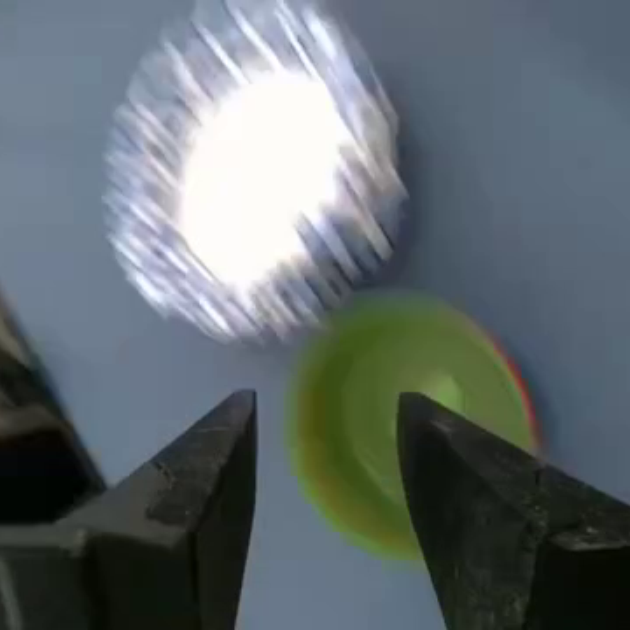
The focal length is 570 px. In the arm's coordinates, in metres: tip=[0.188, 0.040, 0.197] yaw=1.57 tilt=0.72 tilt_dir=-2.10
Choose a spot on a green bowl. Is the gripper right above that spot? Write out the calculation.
Green bowl: pixel (364, 413)
Going straight down, the gripper lands at: (538, 353)
Error right in the picture ≈ -0.083 m
Error up in the picture ≈ -0.036 m
Picture right, in the arm's axes = (cos(yaw), sin(yaw)) = (cos(1.57), sin(1.57)) = (0.001, 1.000)
Picture up, in the arm's axes = (-sin(yaw), cos(yaw)) = (-1.000, 0.001)
Move = error right × picture right + error up × picture up = -0.083 × (0.001, 1.000) + (-0.036) × (-1.000, 0.001) = (0.036, -0.083) m
Goal = tip + move = (0.188, 0.040) + (0.036, -0.083) = (0.224, -0.043) m
Distance to move = √(0.036² + (-0.083)²) = 0.090 m
Lined up (within 0.02 m)? 0.090 ≥ 0.02, so no
